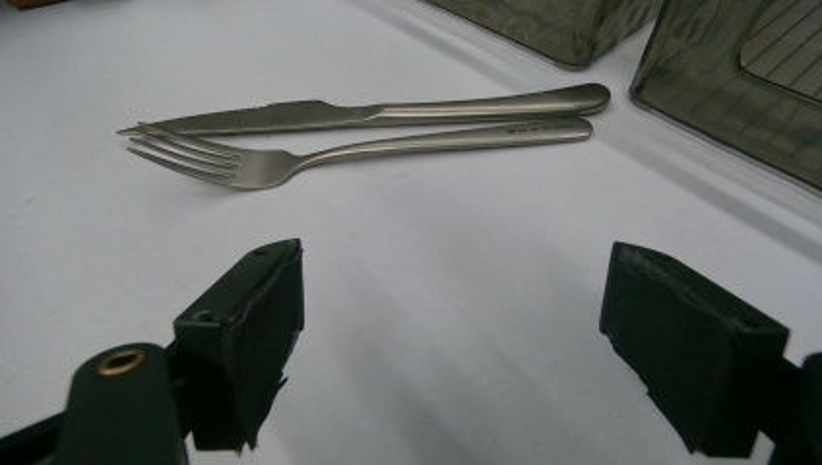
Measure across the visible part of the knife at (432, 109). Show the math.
Real size ≈ 21.2 cm
Endpoints: (162, 125), (607, 99)
Size in the image = √((607 - 162)² + (125 - 99)²) = 446 px
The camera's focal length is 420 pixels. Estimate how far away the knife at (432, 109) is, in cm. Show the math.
Distance from the camera = focal length · real size / size in the image = 420 · 21.2 / 446 = 20.0 cm
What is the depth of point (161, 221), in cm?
17.4
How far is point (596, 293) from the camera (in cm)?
14.1
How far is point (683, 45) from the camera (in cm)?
16.6
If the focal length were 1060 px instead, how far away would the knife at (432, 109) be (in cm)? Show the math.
Distance from the camera = focal length · real size / size in the image = 1060 · 21.2 / 446 = 50.4 cm
